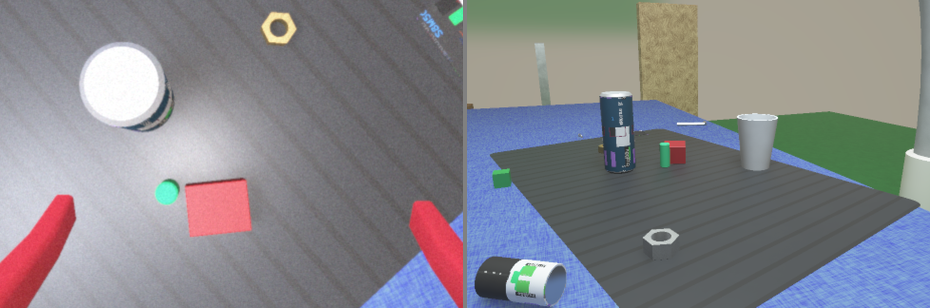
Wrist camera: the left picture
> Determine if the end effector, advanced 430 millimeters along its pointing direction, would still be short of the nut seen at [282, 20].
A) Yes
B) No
B) No
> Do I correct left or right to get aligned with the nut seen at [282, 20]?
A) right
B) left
A) right
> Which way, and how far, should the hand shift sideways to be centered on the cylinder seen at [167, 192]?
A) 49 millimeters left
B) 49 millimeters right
A) 49 millimeters left
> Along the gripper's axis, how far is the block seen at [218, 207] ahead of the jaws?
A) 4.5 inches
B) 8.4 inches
B) 8.4 inches
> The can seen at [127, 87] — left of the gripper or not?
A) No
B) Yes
B) Yes
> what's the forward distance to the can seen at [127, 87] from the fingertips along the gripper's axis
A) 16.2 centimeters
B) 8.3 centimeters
A) 16.2 centimeters
